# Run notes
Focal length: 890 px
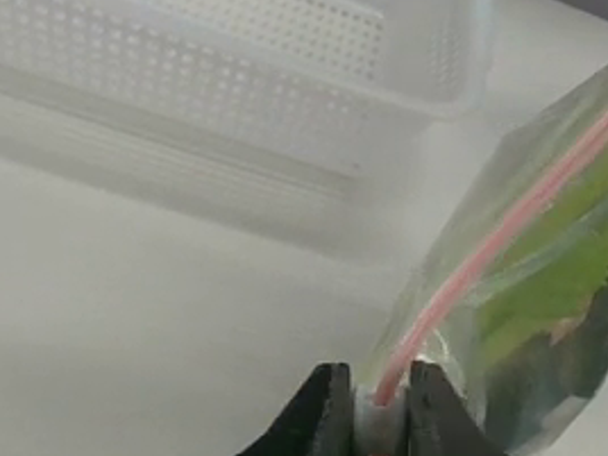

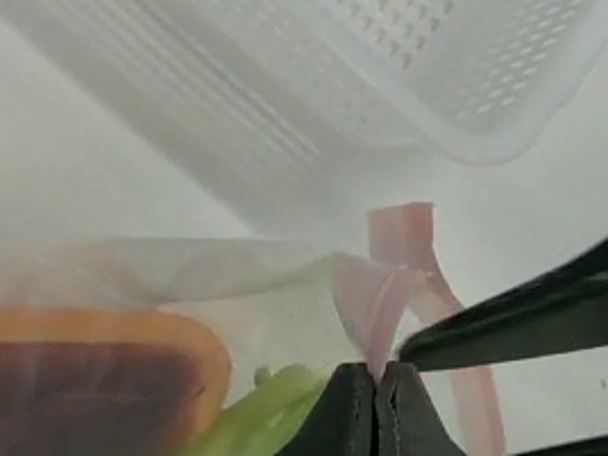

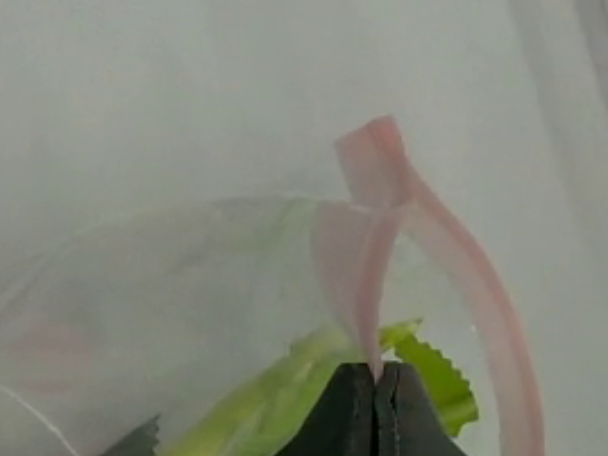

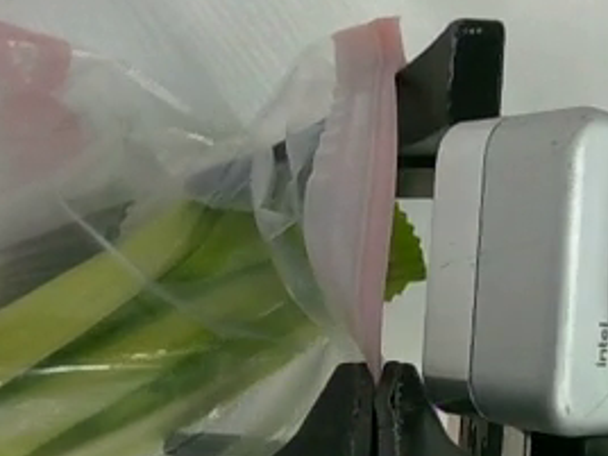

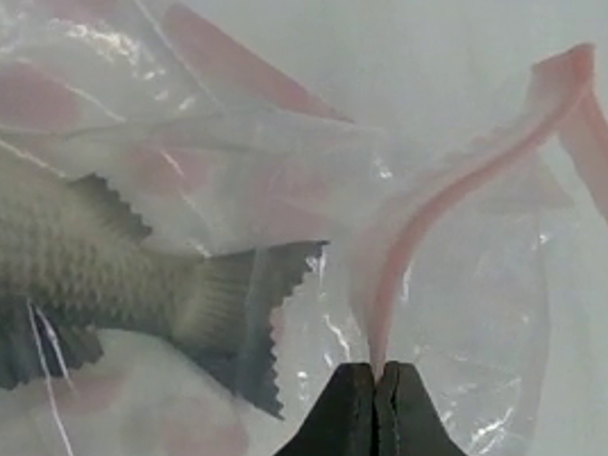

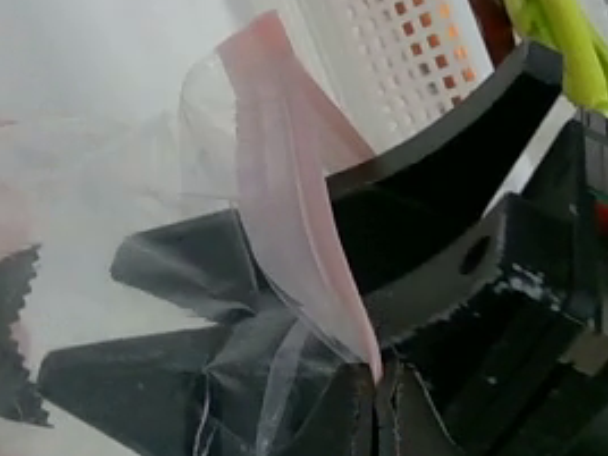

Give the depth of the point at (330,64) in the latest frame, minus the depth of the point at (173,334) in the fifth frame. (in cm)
22.0 centimeters
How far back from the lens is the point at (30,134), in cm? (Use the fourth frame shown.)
26.1 centimeters
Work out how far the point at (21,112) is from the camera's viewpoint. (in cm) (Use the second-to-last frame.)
26.6 centimeters
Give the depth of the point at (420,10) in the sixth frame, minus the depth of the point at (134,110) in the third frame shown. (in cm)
6.4 centimeters
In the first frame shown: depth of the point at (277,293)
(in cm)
51.9 centimeters
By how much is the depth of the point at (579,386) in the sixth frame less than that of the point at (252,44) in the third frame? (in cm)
27.0 centimeters
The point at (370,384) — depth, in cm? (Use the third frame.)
13.3 centimeters
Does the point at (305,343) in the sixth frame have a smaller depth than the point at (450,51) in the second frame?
yes
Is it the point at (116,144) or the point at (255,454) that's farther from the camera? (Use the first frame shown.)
the point at (116,144)
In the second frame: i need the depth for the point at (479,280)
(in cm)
46.1 centimeters
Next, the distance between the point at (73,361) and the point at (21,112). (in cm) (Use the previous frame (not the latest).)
7.5 centimeters
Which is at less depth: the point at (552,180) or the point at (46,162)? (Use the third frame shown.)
the point at (46,162)
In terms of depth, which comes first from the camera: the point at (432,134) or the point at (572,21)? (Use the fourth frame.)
the point at (432,134)
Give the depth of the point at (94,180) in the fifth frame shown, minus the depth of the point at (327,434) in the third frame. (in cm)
15.7 centimeters
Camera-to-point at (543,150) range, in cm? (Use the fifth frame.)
34.9 centimeters
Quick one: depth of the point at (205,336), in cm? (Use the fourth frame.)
27.8 centimeters
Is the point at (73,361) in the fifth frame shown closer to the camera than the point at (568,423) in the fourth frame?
no
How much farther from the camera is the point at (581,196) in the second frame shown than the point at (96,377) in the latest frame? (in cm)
30.2 centimeters
